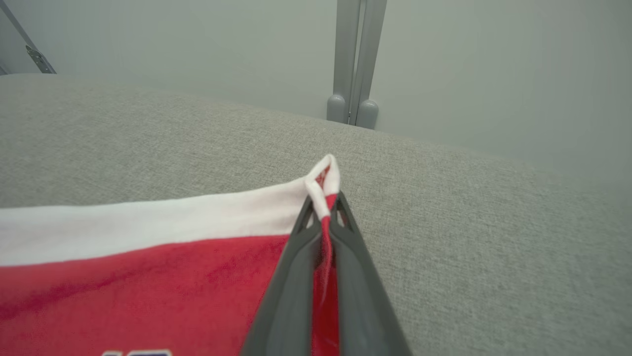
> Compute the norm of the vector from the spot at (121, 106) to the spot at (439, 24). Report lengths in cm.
That's roughly 43 cm.
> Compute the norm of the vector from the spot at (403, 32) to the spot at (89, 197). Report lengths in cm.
That's roughly 44 cm.
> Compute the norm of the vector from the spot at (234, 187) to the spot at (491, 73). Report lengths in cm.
That's roughly 44 cm.
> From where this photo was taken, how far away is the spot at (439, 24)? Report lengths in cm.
The depth is 36 cm.
